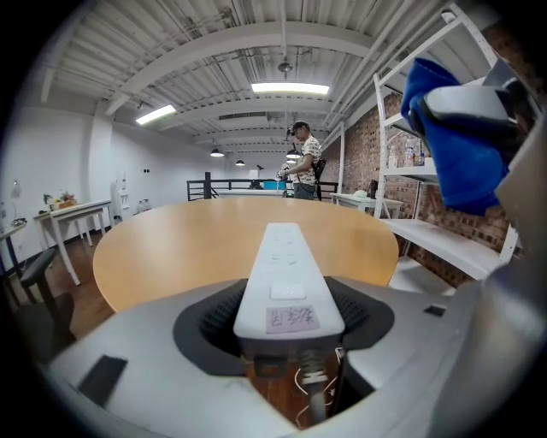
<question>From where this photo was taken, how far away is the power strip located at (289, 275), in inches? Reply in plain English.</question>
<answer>Measured from the camera, the power strip located at (289, 275) is 4.0 in away.</answer>
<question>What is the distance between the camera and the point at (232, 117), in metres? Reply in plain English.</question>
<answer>From the lens, the point at (232, 117) is about 2.597 m away.</answer>
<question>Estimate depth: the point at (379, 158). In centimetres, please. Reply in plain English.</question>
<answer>Measured from the camera, the point at (379, 158) is 169.0 cm away.</answer>
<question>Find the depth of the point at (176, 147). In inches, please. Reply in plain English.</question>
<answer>Measured from the camera, the point at (176, 147) is 116.8 in away.</answer>
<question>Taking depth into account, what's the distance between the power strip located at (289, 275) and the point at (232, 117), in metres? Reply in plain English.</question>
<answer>distance from the power strip located at (289, 275) to the point at (232, 117) is roughly 3.706 m</answer>
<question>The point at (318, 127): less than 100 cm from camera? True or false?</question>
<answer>False.</answer>
